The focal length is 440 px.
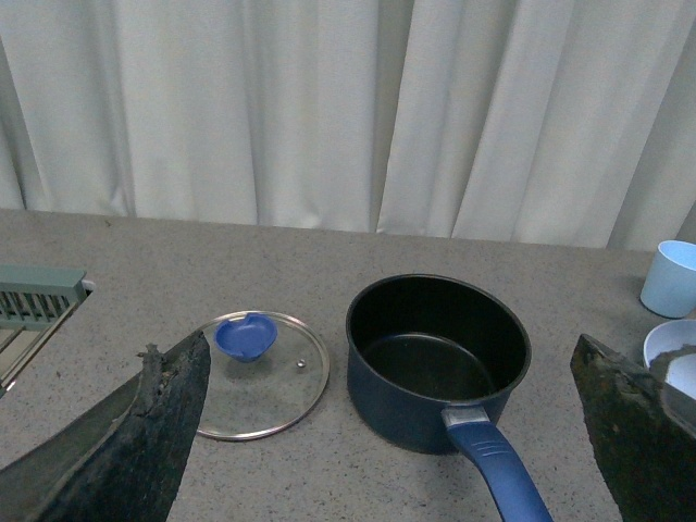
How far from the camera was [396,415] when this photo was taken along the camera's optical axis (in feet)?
1.197

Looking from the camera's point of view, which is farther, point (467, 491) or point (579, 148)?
point (579, 148)

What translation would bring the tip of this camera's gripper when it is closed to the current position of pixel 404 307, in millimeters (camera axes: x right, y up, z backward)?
(53, -25, -384)

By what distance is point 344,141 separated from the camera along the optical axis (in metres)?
0.629

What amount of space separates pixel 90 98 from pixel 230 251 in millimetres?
294

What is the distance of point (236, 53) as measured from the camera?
0.573 metres

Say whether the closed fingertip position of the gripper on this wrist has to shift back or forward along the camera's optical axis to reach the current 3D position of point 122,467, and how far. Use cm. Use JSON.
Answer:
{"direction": "back", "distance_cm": 3.5}

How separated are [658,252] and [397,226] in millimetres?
363

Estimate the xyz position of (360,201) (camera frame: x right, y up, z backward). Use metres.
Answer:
(0.020, 0.105, -0.685)

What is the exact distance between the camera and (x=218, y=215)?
711mm

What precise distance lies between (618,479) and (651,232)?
785 mm

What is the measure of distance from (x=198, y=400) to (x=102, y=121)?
0.687 metres

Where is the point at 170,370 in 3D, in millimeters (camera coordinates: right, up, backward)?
(-33, -19, -81)

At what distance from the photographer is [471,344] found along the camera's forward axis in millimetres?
475

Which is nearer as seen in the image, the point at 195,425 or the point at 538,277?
the point at 195,425

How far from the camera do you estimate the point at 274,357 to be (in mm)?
475

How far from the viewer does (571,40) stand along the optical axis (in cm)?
56.1

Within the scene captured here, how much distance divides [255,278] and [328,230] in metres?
0.175

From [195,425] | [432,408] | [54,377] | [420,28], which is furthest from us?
[420,28]

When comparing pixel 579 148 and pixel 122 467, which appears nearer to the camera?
pixel 122 467

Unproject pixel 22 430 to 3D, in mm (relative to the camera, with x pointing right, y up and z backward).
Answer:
(-293, -146, -387)

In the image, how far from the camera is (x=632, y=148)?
0.631m

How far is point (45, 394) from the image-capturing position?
421 millimetres

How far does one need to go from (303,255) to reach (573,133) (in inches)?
16.94

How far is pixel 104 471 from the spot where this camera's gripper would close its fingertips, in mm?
61

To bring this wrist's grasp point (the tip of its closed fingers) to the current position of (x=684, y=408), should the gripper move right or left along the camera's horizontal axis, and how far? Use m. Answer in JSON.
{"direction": "right", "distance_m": 0.047}

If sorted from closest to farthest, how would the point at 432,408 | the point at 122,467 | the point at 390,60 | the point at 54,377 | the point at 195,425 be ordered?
the point at 122,467 < the point at 195,425 < the point at 432,408 < the point at 54,377 < the point at 390,60
